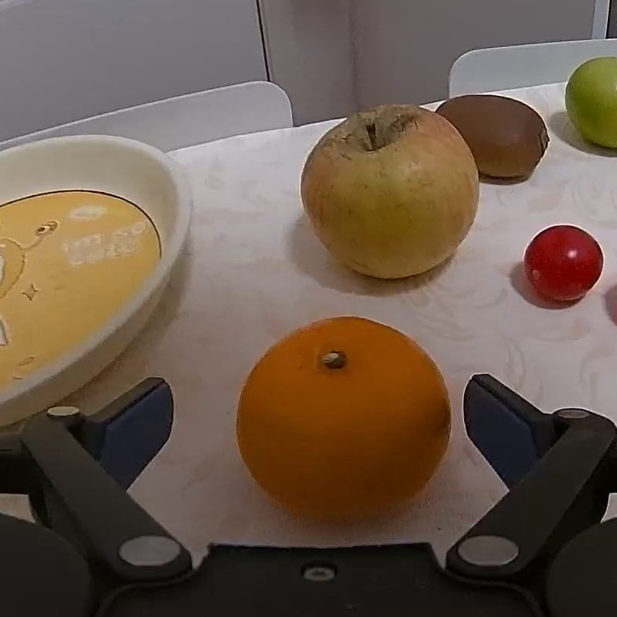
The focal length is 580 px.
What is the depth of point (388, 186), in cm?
20.3
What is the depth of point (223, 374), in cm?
20.8
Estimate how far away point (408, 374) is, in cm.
14.7
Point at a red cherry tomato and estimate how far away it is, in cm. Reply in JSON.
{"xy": [564, 262], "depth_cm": 21.0}
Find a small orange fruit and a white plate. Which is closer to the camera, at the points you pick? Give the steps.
Small orange fruit: pixel (346, 408), depth: about 14.0 cm
White plate: pixel (4, 283), depth: about 24.9 cm
Compare the depths: 14.0 < 24.9
Closer to the camera: small orange fruit
